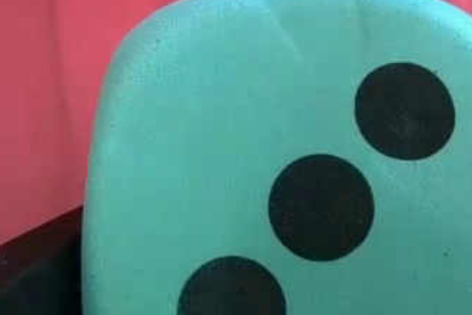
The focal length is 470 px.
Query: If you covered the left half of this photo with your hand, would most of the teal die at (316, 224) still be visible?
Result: yes
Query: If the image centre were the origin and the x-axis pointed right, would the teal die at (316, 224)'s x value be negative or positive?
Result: positive
